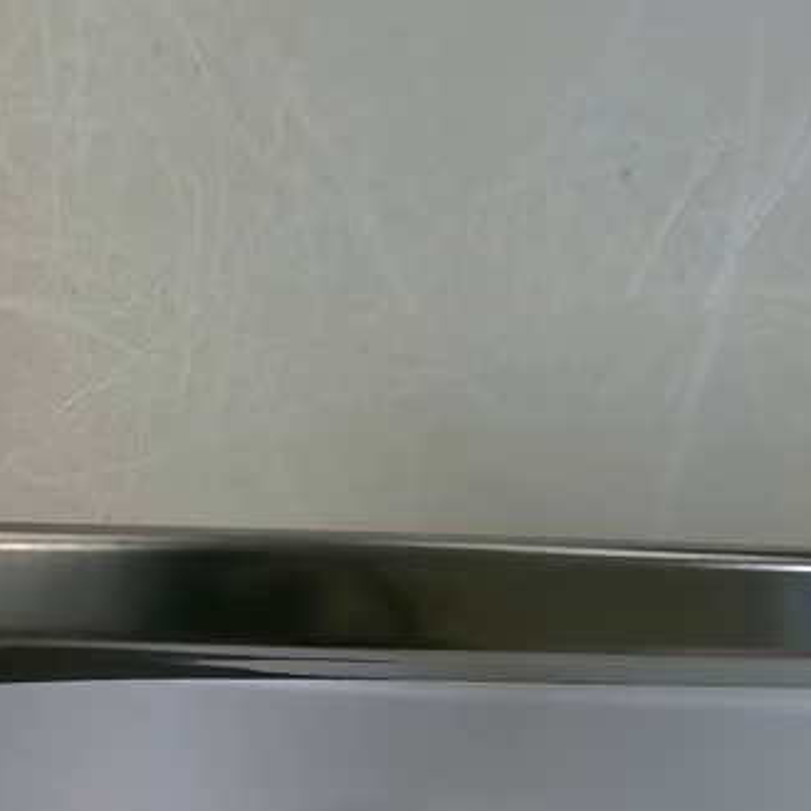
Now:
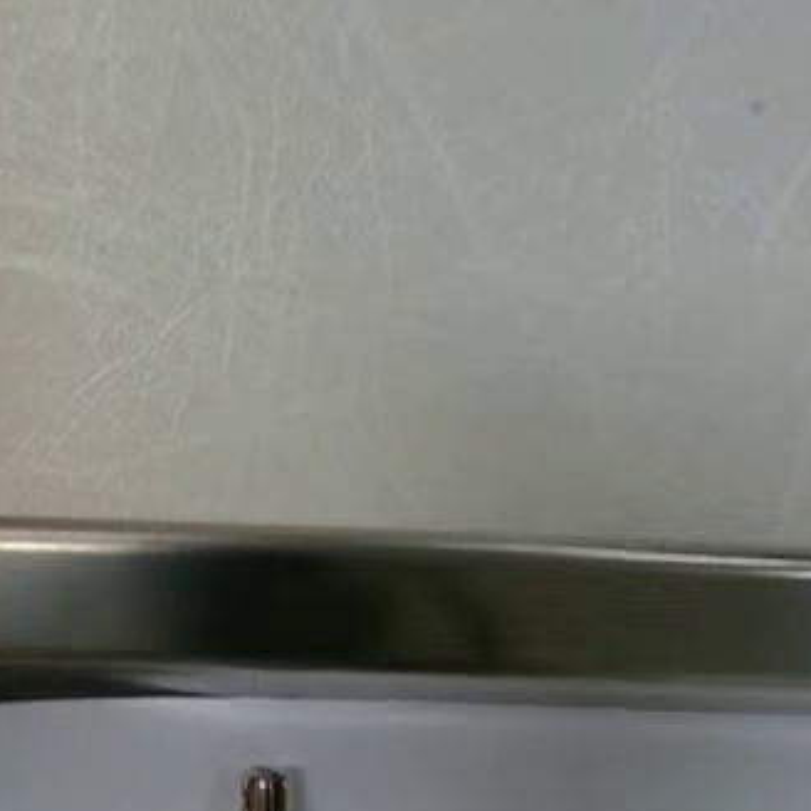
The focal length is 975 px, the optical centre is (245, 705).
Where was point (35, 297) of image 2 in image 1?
[18, 333]
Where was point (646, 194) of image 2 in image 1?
[537, 244]
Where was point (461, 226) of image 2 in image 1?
[381, 271]
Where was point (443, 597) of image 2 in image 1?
[362, 585]
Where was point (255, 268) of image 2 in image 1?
[207, 307]
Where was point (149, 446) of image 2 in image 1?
[117, 459]
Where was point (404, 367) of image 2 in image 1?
[335, 391]
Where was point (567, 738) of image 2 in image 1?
[481, 707]
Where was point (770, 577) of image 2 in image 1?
[626, 566]
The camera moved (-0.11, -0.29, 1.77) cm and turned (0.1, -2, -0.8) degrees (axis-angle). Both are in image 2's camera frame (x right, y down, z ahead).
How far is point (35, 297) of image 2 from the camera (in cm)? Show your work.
In image 1: (18, 333)
Lens distortion: small
Without the rotation = (18, 333) rotated by (-0.1, 2, 0.8) degrees = (59, 335)
Shift in y = 335 - 297 = 38 px
Pixels from centre = 335 - 705 = -370 px
Depth = (focal length · move down - pixels from centre · move ahead) / shift = (975 · (-0.29) - (-370) · 1.77) / 38 = (-282.75 - (-654.9)) / 38 = 372.15 / 38 = 9.8 cm
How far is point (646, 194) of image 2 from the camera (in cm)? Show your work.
In image 1: (537, 244)
Lens distortion: small
Without the rotation = (537, 244) rotated by (-0.1, 2, 0.8) degrees = (581, 245)
Shift in x = 581 - 646 = -65 px
Pixels from centre = 581 - 245 = 336 px
Depth = (focal length · move right - pixels from centre · move ahead) / shift = (975 · (-0.11) - 336 · 1.77) / (-65) = (-107.25 - 594.72) / (-65) = -701.97 / (-65) = 10.8 cm
